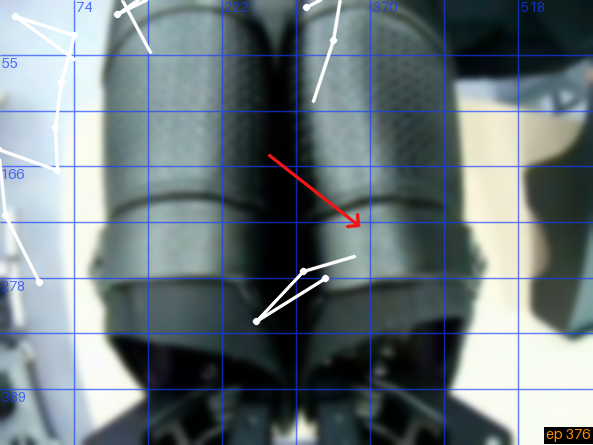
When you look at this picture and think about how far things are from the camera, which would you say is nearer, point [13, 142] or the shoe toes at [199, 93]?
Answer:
The shoe toes at [199, 93]
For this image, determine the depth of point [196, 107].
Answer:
About 9.9 cm
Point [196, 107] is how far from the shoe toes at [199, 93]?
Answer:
About 0.5 cm
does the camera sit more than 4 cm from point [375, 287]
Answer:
Yes
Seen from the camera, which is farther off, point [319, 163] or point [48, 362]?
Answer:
Point [48, 362]
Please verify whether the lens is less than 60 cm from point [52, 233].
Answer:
No
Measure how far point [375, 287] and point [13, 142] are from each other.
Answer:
About 167.7 cm
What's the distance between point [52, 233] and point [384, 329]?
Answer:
About 144.3 cm
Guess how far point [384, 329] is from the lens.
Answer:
About 9.2 cm
